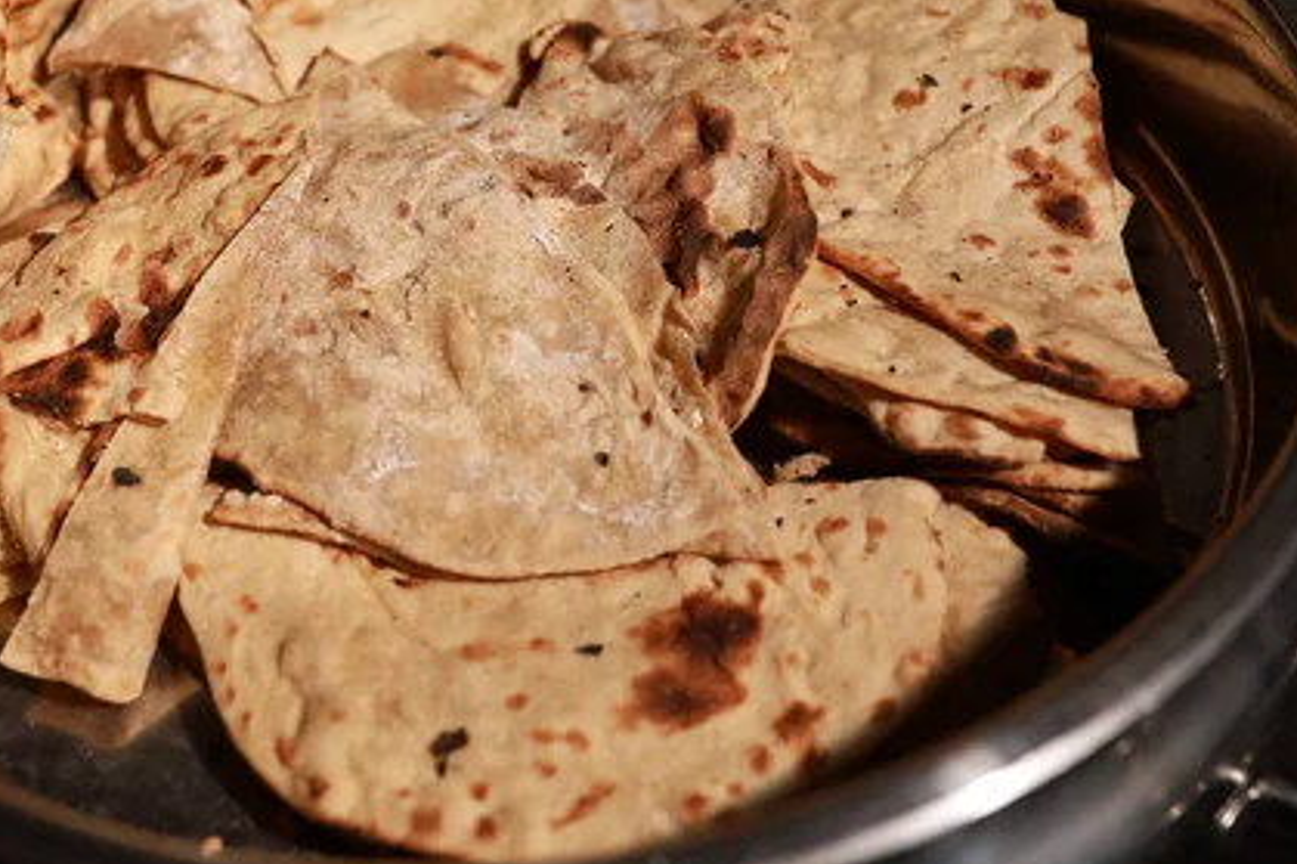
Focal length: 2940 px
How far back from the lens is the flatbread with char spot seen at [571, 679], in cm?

59.4 centimetres

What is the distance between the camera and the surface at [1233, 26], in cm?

69.0 centimetres

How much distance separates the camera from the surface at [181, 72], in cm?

72.6 centimetres

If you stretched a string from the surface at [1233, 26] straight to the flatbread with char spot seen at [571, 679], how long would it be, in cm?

23.3 centimetres

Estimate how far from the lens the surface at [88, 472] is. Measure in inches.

25.1 inches

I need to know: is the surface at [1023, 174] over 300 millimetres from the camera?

yes

